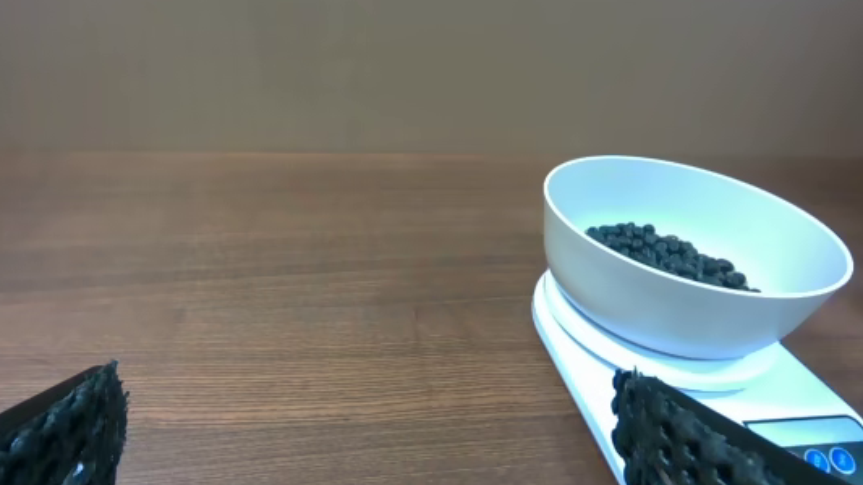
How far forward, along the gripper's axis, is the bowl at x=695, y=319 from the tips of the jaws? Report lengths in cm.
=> Roughly 14.4 cm ahead of the tips.
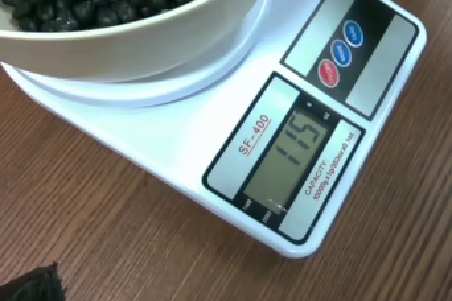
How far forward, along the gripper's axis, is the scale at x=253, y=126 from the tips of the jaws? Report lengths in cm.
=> Roughly 12.0 cm ahead of the tips.
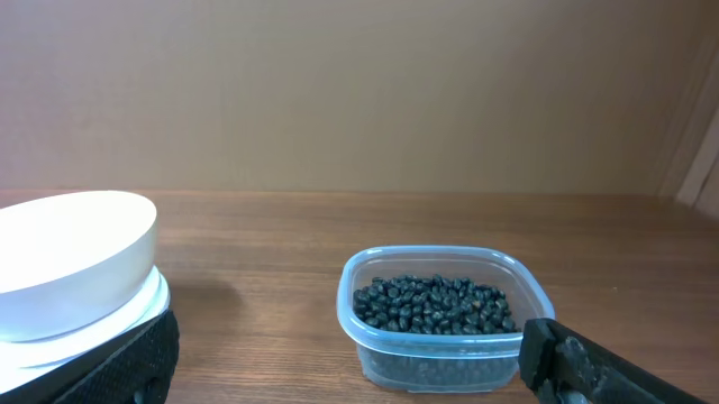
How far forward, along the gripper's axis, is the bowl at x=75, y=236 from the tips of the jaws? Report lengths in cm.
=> Roughly 25.5 cm ahead of the tips.
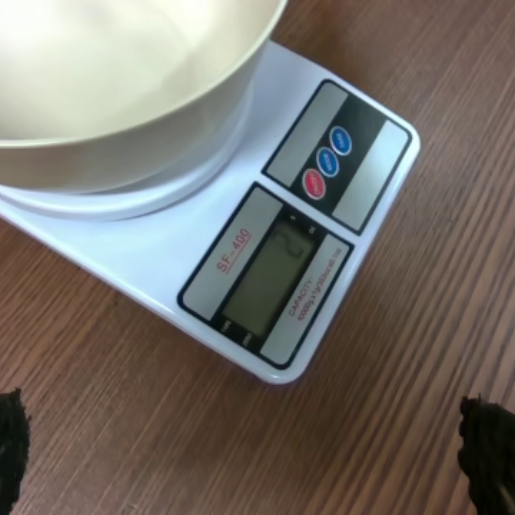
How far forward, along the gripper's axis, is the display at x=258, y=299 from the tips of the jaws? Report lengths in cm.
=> Roughly 10.4 cm ahead of the tips.
